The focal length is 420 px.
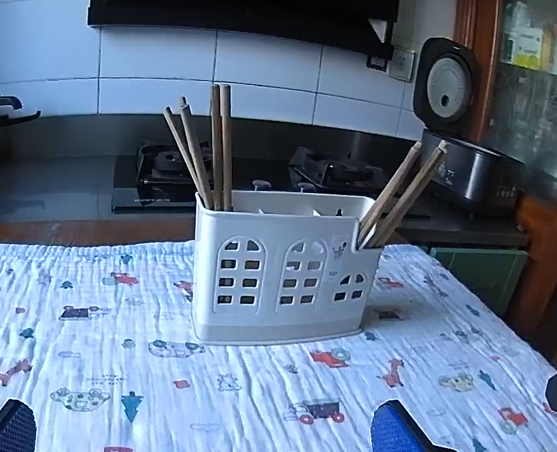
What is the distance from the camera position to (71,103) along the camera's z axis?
1058 millimetres

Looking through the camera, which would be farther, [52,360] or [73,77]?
[73,77]

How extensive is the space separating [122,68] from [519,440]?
1.20 metres

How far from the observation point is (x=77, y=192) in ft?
2.67

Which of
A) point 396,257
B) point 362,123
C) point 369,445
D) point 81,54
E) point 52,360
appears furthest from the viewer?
point 362,123

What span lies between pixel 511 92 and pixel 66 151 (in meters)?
1.41

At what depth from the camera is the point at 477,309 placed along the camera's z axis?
571 millimetres

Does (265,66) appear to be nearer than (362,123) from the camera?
Yes

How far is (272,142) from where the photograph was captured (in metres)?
1.27

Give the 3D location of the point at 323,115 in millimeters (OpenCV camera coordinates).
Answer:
(151, -355, 1322)

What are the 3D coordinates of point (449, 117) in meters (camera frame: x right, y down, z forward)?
(0.569, -0.365, 1.278)

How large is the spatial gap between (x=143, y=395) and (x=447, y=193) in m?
1.04

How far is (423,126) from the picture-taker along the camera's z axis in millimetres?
1455

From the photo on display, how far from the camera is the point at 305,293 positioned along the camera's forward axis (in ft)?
1.35

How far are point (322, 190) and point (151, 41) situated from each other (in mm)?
628

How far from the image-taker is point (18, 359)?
327 millimetres

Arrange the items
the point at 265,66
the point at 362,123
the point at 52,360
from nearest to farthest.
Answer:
the point at 52,360
the point at 265,66
the point at 362,123

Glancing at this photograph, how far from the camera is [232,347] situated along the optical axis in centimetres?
40.9

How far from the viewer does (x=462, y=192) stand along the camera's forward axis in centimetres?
109.6

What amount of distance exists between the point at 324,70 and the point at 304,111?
15.1 centimetres

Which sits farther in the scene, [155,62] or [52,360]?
[155,62]

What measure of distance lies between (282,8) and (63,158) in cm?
75.5

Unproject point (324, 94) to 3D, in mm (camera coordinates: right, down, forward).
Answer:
(155, -421, 1295)
